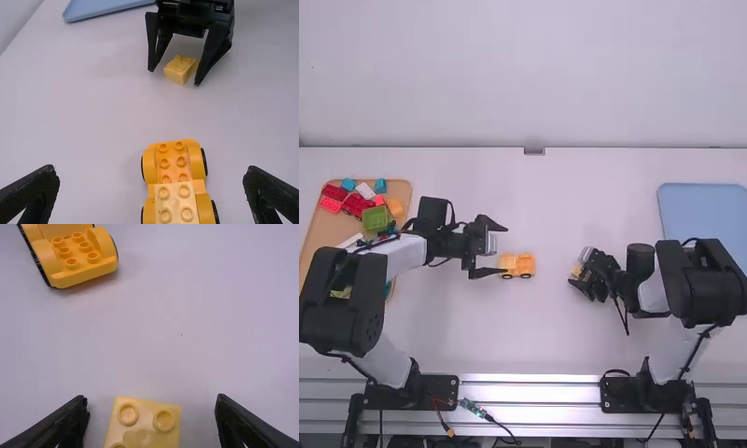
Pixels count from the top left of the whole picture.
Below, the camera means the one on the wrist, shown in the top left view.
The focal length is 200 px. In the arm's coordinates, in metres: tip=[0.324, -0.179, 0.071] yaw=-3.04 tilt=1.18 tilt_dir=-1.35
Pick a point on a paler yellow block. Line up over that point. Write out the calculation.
Paler yellow block: at (175, 203)
Where the gripper would land: (176, 209)
Error right in the picture ≈ 0.000 m
Error up in the picture ≈ 0.004 m
Picture right, in the arm's axes = (cos(yaw), sin(yaw)) = (cos(-3.04), sin(-3.04)) = (-0.995, -0.101)
Picture up, in the arm's axes = (-sin(yaw), cos(yaw)) = (0.101, -0.995)
Move = error right × picture right + error up × picture up = 0.000 × (-0.995, -0.101) + 0.004 × (0.101, -0.995) = (0.000, -0.004) m
Goal = tip + move = (0.324, -0.179) + (0.000, -0.004) = (0.324, -0.183) m
Distance to move = √(0.000² + (-0.004)²) = 0.004 m
Already lined up (within 0.02 m)? 0.004 < 0.02, so yes
